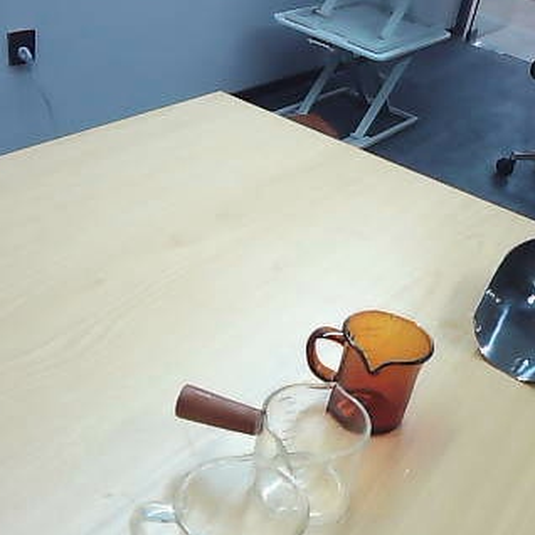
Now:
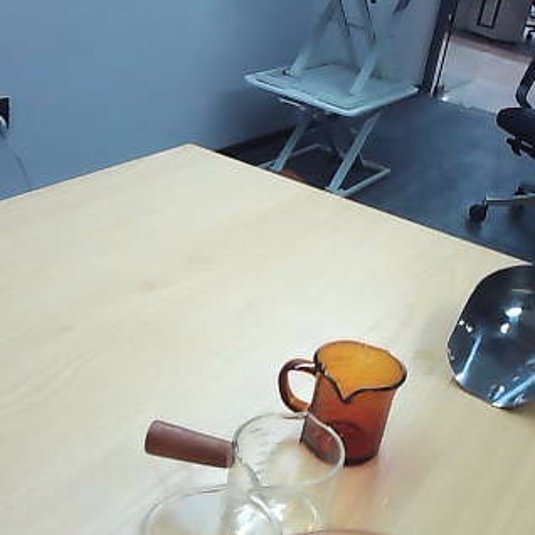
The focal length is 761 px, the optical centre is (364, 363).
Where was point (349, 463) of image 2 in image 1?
[374, 435]
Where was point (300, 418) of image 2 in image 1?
[327, 388]
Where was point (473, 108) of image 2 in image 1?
[506, 55]
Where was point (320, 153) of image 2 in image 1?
[347, 98]
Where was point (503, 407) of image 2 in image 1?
[527, 382]
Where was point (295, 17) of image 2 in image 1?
out of view
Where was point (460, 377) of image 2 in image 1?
[485, 350]
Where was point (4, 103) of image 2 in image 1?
[30, 35]
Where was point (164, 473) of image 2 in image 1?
[192, 435]
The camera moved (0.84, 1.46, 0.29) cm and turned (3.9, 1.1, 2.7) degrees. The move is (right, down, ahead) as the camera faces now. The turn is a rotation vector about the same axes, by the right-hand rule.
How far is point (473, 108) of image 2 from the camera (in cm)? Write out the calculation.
Same point in image 1: (506, 55)
Lens distortion: small
Corrected for the turn = (506, 55) rotated by (-3.9, -1.1, -2.7) degrees = (475, 109)
Parallax in x = 475 − 473 = 2 px, too small to triangulate
Depth ≈ 505.8 cm
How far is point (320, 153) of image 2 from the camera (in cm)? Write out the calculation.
Same point in image 1: (347, 98)
Lens distortion: small
Corrected for the turn = (347, 98) rotated by (-3.9, -1.1, -2.7) degrees = (322, 156)
Parallax in y = 156 − 153 = 3 px, too small to triangulate
Depth ≈ 353.2 cm
